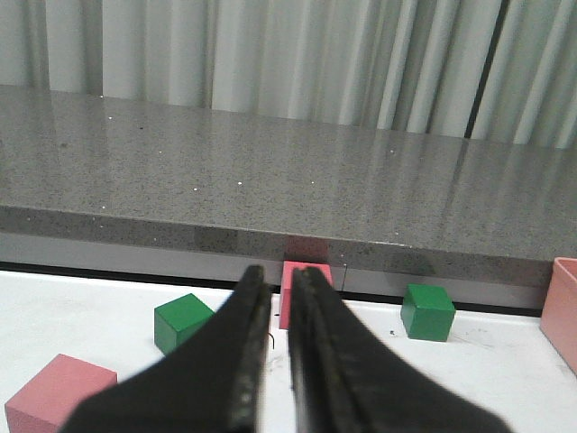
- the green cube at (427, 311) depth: 21 inches
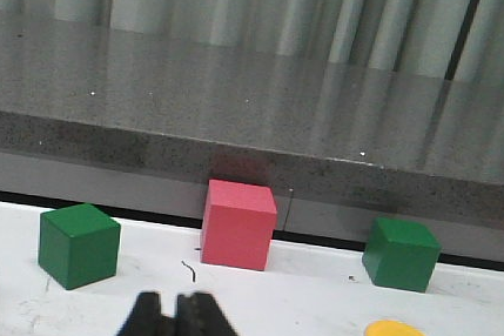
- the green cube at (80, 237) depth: 17 inches
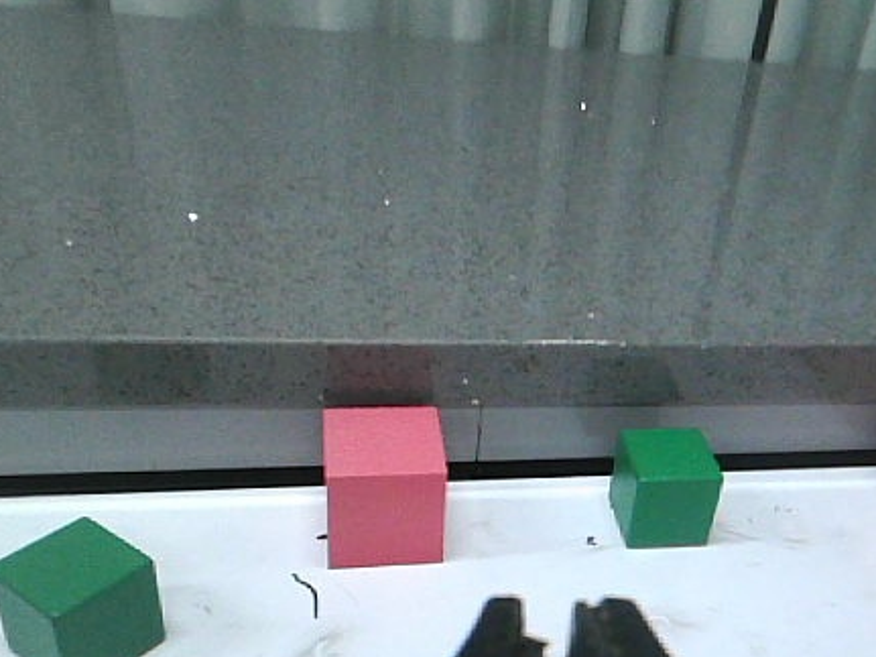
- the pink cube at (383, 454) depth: 20 inches
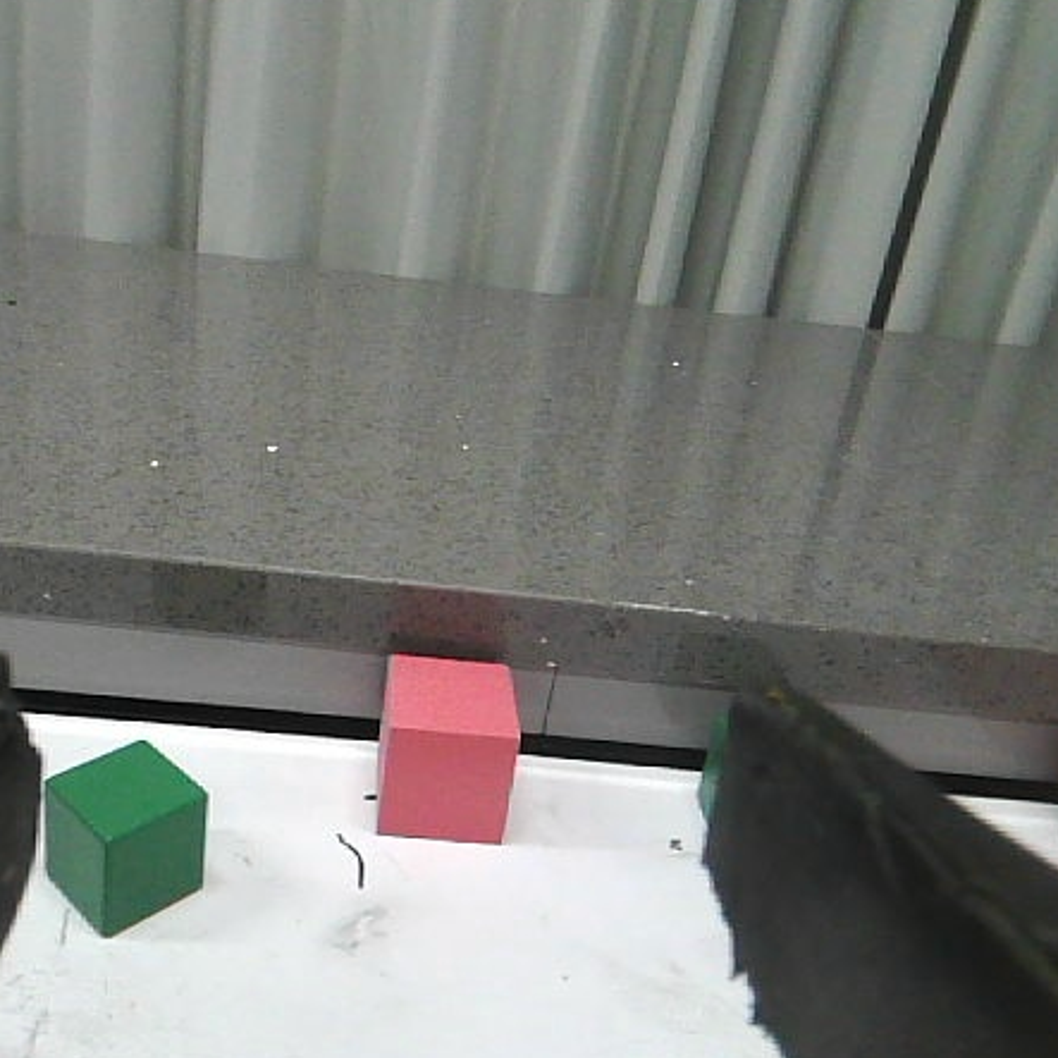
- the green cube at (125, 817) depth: 18 inches
